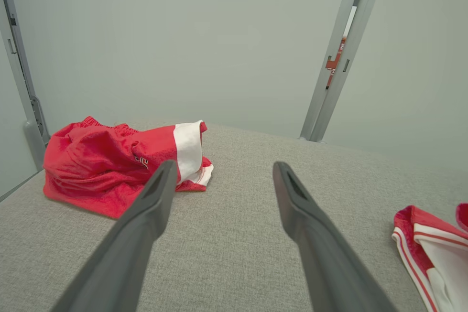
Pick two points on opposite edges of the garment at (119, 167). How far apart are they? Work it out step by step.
Actual size: about 18.8 cm
Opposite edges: (43, 165), (211, 171)
Size in the image = sqrt((211 - 43)^2 + (171 - 165)^2) = 168 px
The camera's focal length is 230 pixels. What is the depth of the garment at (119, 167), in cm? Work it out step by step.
Distance from the camera = focal length * actual size / size in the image = 230 * 18.8 / 168 = 25.7 cm
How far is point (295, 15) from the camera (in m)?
0.61
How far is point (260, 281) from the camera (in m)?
0.20
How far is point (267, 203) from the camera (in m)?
0.28
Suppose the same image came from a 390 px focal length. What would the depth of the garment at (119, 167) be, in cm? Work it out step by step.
Distance from the camera = focal length * actual size / size in the image = 390 * 18.8 / 168 = 43.6 cm
